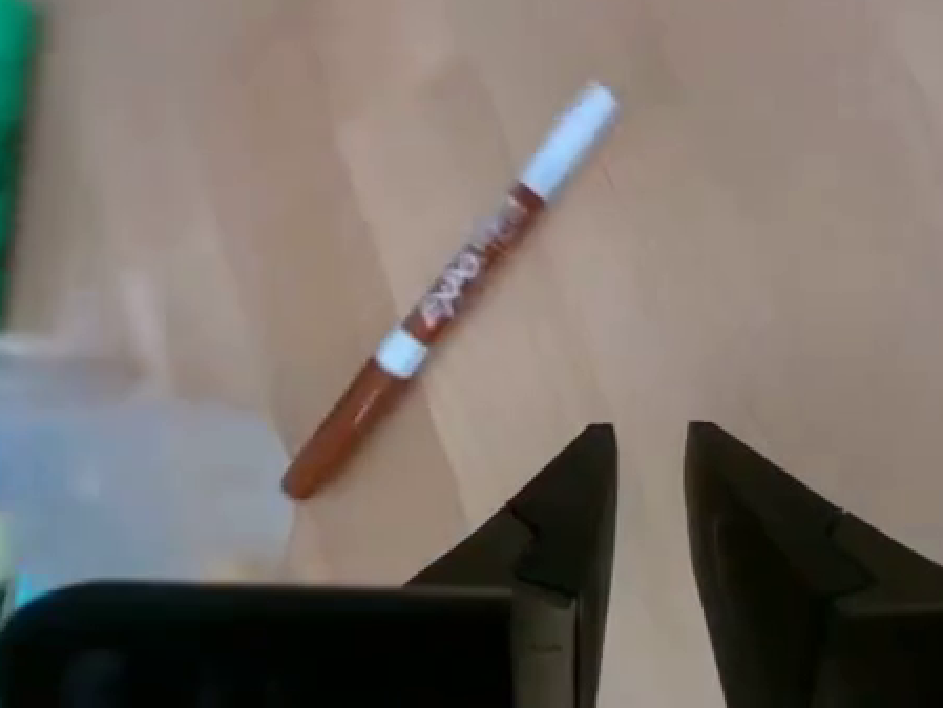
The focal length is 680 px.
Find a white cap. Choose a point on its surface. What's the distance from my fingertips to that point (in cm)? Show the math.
Where the fingertips would meet: at (638, 455), depth ≈ 11.0 cm
White cap: at (570, 141), depth ≈ 17.4 cm
Ahead = object depth - fingertip depth = 17.4 - 11.0 = 6.4 cm
Right of the fingertips ≈ -1.1 cm
Down from the fingertips ≈ -6.9 cm
Distance = √(ahead² + right² + down²) = √(6.4² + (-1.1)² + (-6.9)²) = 9.5 cm
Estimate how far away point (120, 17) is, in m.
0.231
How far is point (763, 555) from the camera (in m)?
0.070
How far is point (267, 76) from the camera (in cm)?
20.9
